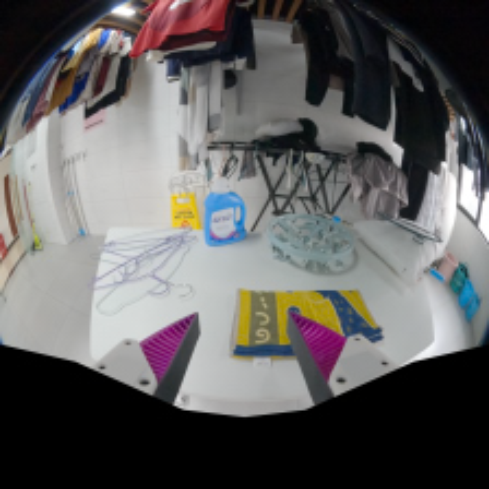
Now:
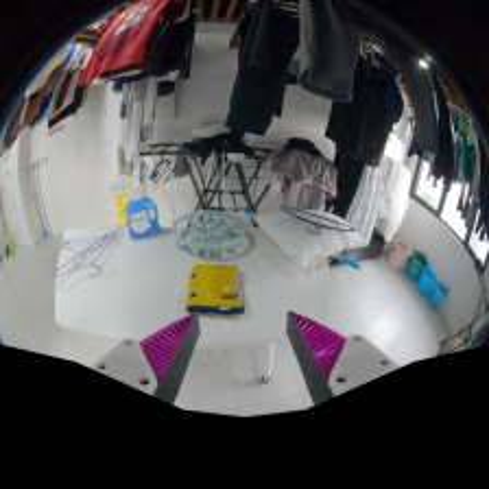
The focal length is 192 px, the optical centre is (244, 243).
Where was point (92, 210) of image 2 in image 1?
[140, 211]
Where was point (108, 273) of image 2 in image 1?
[180, 291]
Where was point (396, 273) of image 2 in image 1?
[444, 286]
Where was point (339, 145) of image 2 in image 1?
[407, 150]
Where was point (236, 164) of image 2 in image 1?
[316, 166]
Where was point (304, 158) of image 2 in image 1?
[380, 163]
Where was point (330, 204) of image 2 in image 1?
[399, 213]
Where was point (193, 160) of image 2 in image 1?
[259, 161]
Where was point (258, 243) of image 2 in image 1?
[361, 254]
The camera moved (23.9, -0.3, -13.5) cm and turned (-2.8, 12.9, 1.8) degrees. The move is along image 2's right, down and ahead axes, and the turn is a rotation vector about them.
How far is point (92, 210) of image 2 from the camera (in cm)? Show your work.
Match in image 1: (140, 211)
Lens distortion: too large to triangulate
Depth by eye ≈ 164.9 cm
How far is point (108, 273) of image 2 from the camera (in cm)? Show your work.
Match in image 1: (180, 291)
Lens distortion: too large to triangulate
Depth by eye ≈ 56.6 cm
